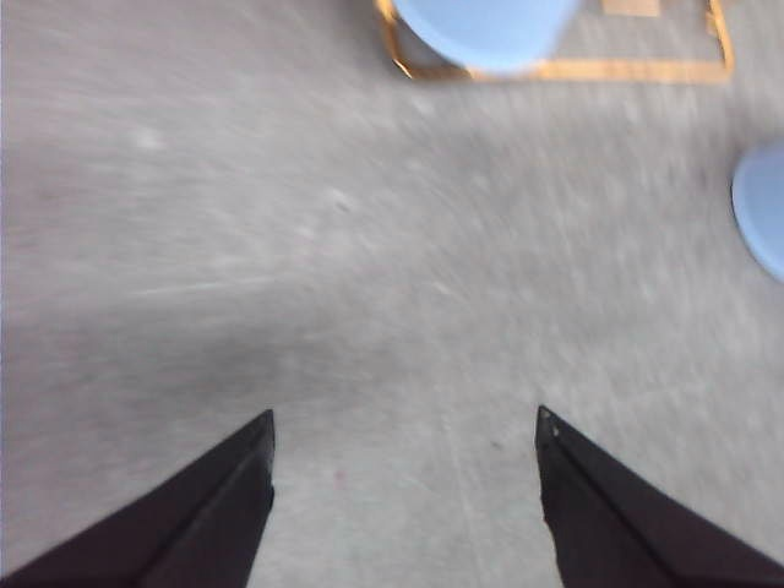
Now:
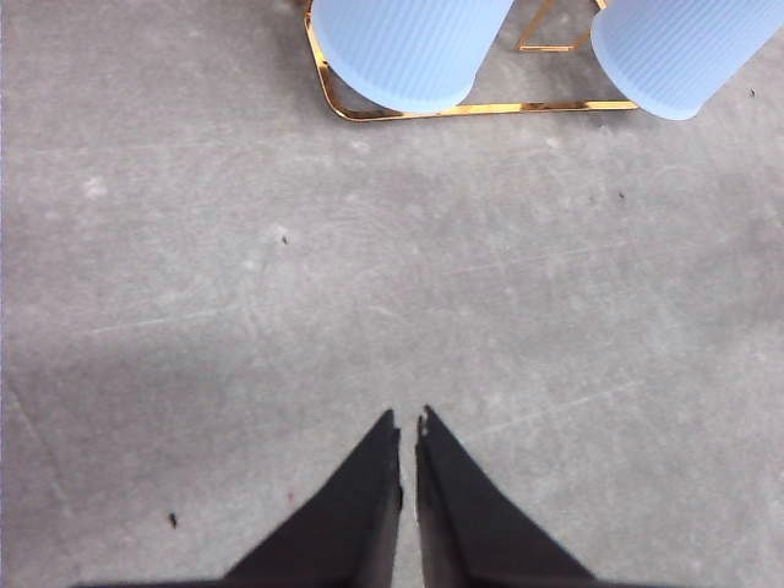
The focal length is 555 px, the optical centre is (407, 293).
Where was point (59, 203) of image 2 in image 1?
[112, 155]
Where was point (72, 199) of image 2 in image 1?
[125, 151]
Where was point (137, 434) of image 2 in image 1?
[186, 402]
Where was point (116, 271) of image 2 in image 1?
[169, 230]
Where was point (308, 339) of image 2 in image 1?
[362, 314]
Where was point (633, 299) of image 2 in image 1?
[709, 289]
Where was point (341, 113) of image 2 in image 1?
[404, 69]
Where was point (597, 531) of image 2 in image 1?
hidden
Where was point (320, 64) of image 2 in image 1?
[388, 17]
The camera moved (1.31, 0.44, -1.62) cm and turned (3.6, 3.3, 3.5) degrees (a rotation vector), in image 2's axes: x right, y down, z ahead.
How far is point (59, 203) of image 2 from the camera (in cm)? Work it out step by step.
Same point in image 1: (112, 155)
Lens distortion: small
Corrected for the turn = (112, 155) rotated by (-3.6, -3.3, -3.5) degrees = (67, 207)
Parallax in x = 67 - 59 = 8 px, too small to triangulate
Depth by eye ≈ 23.2 cm
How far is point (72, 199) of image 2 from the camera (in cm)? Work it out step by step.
Same point in image 1: (125, 151)
Lens distortion: small
Corrected for the turn = (125, 151) rotated by (-3.6, -3.3, -3.5) degrees = (80, 202)
Parallax in x = 80 - 72 = 8 px, too small to triangulate
Depth by eye ≈ 23.4 cm
